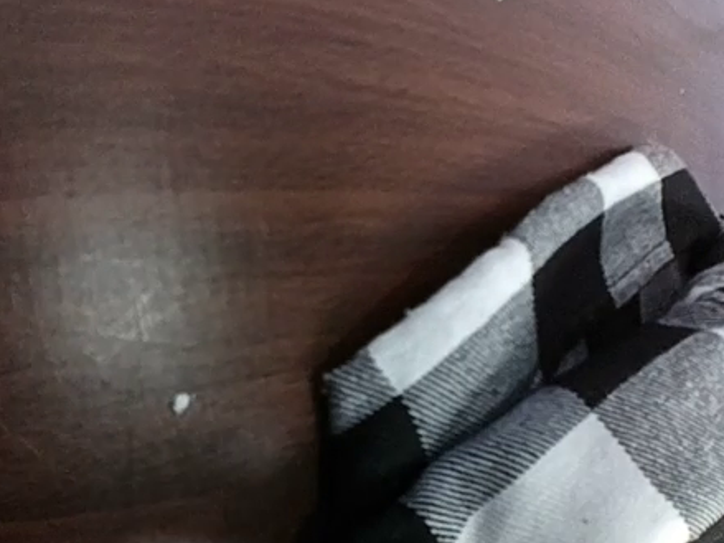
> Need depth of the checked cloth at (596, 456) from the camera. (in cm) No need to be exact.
9 cm
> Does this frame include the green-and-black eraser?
no
